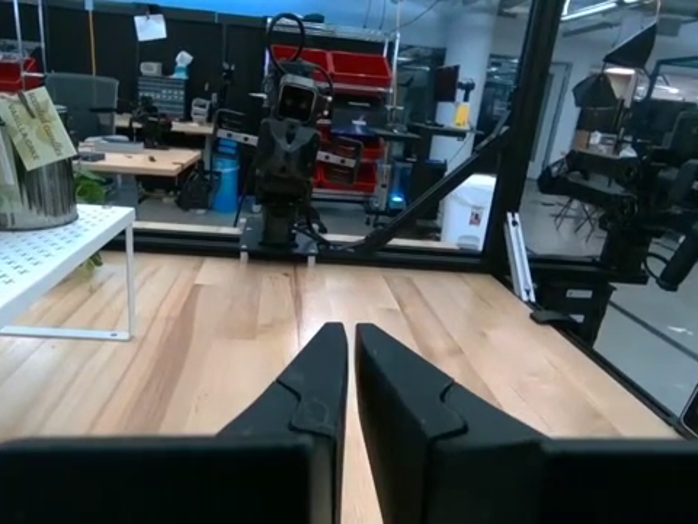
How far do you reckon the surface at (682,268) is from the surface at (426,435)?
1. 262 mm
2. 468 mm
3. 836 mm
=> 3
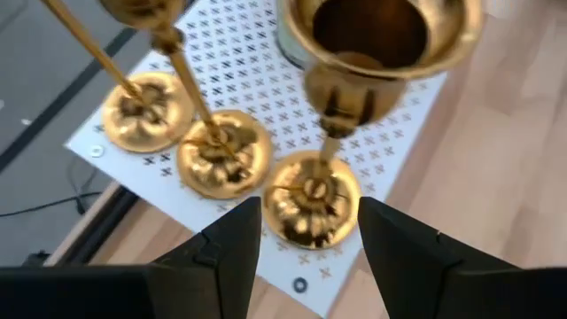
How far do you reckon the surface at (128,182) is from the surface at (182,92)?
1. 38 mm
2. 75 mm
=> 2
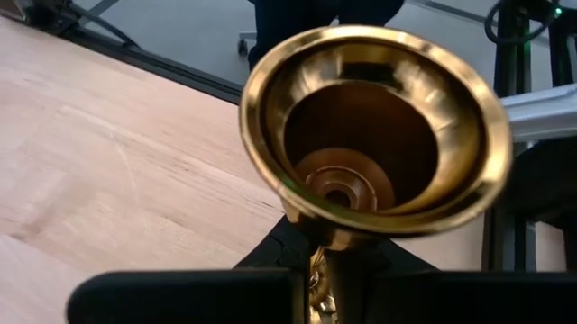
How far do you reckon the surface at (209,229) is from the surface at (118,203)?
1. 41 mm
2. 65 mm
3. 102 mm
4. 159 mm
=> 2
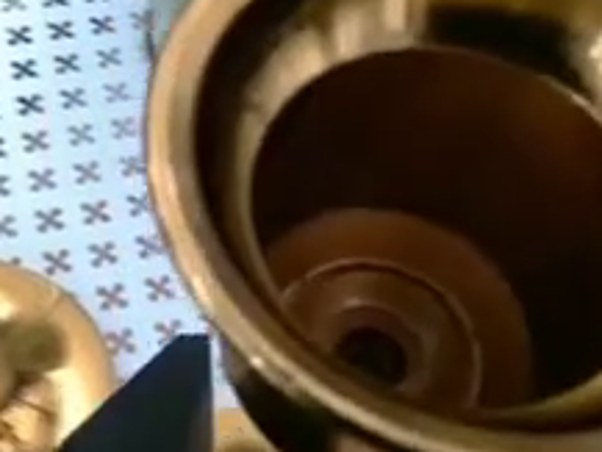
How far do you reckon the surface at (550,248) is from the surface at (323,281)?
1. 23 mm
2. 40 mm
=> 1
